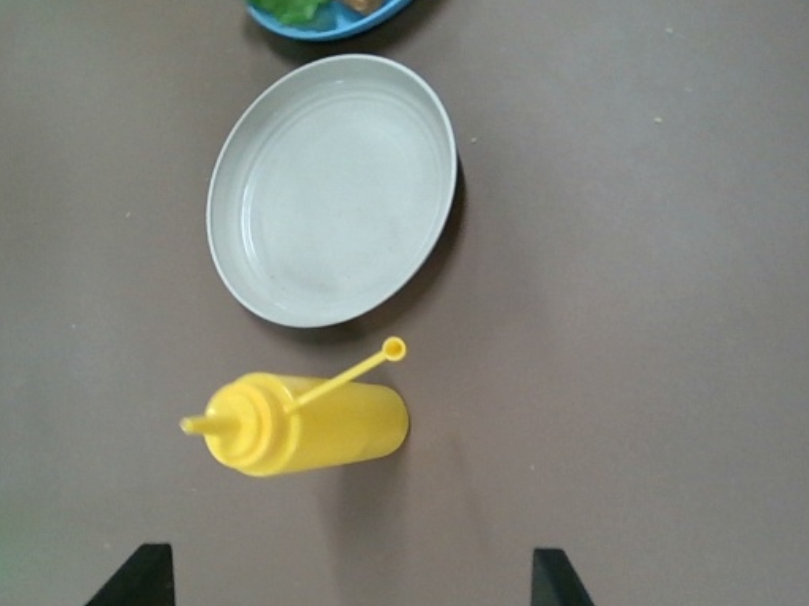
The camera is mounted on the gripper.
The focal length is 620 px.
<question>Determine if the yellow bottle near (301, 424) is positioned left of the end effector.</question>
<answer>yes</answer>
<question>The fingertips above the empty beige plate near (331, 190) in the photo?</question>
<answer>no</answer>
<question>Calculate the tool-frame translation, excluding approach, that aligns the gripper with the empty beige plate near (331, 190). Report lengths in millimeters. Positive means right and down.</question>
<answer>-35, -133</answer>
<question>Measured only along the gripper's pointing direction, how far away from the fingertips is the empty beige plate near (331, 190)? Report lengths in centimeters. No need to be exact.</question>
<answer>30</answer>
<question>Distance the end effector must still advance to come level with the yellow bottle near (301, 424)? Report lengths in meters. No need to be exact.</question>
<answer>0.13</answer>
